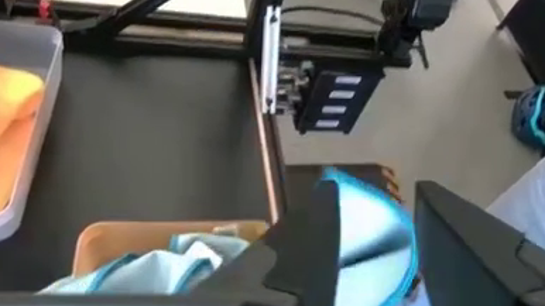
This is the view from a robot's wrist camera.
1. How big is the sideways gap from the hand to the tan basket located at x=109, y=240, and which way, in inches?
left 9.2
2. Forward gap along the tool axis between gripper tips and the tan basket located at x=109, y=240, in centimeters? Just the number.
28.0
